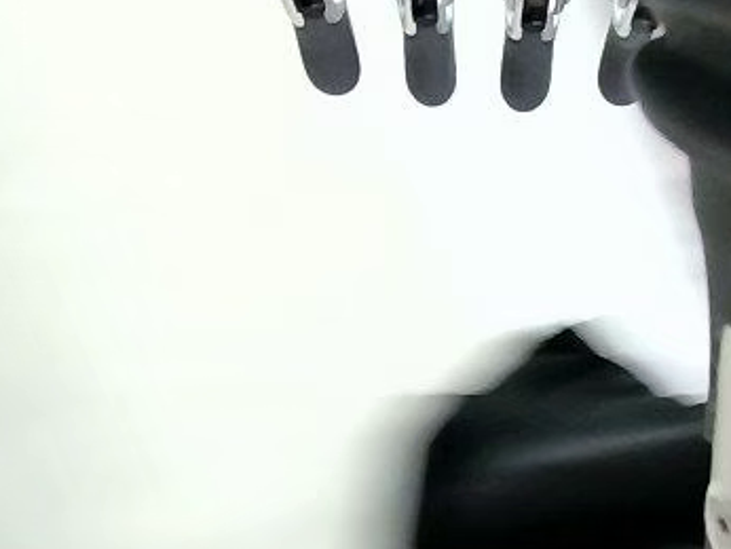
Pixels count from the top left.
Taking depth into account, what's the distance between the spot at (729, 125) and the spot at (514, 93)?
about 145 mm
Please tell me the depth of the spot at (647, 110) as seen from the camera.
about 62 mm
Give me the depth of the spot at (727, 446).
about 81 mm
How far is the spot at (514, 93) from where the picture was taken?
about 192 mm
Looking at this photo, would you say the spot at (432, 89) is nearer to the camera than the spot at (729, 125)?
no
